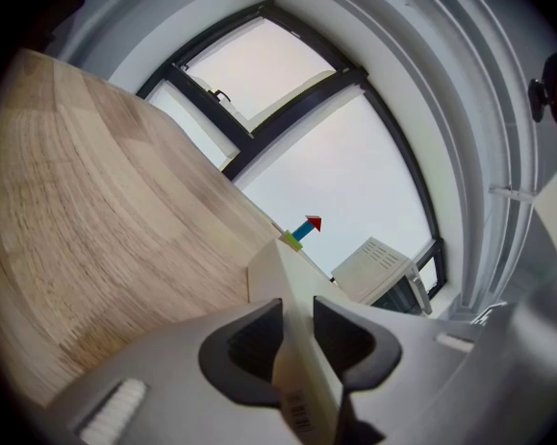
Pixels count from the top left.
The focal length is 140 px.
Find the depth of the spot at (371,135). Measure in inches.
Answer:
Depth: 31 in.
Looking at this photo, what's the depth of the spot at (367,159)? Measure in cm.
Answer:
Its depth is about 82 cm.
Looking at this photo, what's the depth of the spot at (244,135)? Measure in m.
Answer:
0.70 m, roughly.
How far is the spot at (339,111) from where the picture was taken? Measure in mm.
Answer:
Depth: 740 mm.
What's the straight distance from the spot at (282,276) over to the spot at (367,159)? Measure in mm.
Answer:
Somewhere around 1015 mm.
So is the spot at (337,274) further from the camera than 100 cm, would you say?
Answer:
No
